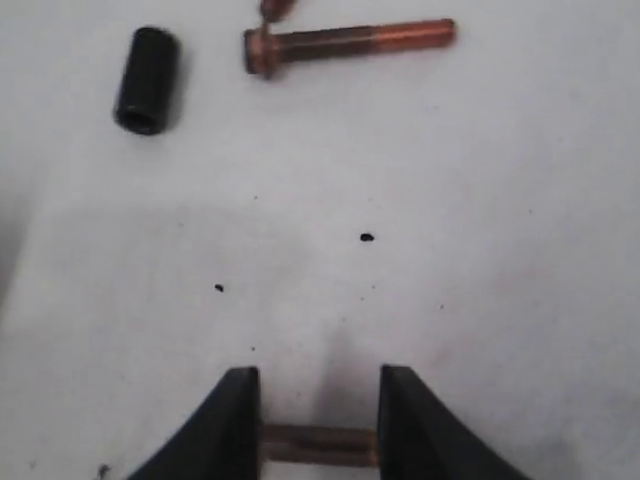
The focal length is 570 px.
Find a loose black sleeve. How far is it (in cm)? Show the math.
Pixel: (147, 78)
Edge pixels: (137, 133), (161, 29)
Size in pixels = √((161 - 137)² + (133 - 29)²) = 107 px
Real size ≈ 4.2 cm
Depth = focal length · real size / size in pixels = 570 · 4.2 / 107 = 22.4 cm
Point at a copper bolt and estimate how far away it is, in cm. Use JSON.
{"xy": [318, 442], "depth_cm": 16.6}
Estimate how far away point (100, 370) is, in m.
0.193
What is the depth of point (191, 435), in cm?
8.8
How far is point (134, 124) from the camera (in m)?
0.215
